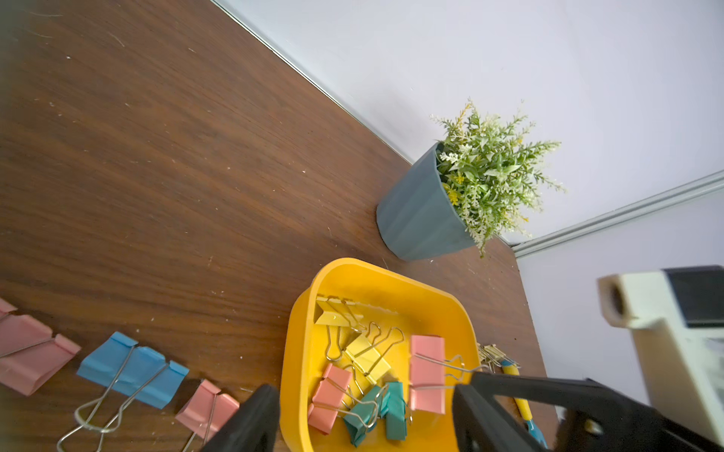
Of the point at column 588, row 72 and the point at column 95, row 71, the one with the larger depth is the point at column 588, row 72.
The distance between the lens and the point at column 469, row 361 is 32.4 centimetres.
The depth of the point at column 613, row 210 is 63.0 centimetres.
